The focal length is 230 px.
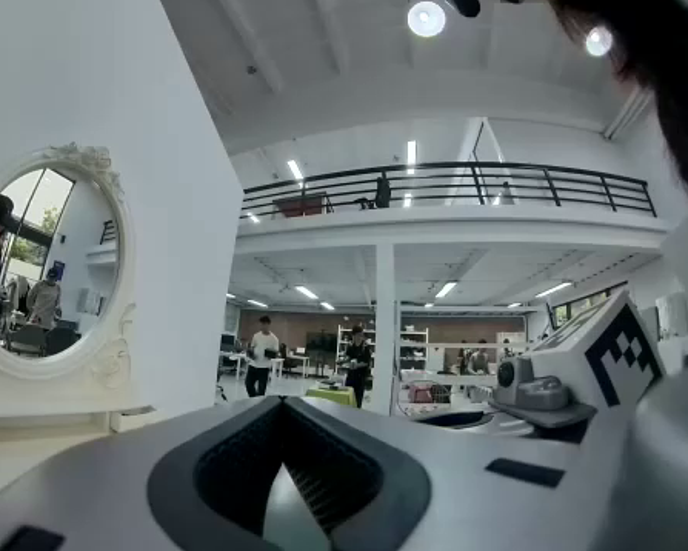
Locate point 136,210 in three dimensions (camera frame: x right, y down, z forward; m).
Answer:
(-0.705, -0.239, 0.584)

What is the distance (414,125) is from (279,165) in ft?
10.856

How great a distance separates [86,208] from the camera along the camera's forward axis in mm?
419

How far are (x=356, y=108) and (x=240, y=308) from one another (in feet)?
17.341

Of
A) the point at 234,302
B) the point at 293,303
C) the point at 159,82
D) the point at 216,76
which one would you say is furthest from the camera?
the point at 293,303

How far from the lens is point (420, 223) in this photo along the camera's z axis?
2.991 metres

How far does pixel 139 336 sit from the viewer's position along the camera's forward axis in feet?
1.948

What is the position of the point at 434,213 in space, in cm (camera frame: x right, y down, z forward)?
(116.3, -77.7, 291.8)

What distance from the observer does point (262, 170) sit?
5.472 metres

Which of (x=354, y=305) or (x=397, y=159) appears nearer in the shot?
(x=397, y=159)

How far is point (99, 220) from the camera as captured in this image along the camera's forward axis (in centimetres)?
46.6

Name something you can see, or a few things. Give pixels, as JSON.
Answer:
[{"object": "oval mirror", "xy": [46, 267]}]

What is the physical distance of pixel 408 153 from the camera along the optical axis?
5.125 metres

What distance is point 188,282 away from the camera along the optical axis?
0.876 m

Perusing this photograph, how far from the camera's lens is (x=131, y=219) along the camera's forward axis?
56.3 centimetres

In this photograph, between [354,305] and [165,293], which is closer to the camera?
[165,293]

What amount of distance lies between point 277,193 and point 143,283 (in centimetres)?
352.2

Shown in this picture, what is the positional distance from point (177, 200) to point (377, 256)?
2.467 metres
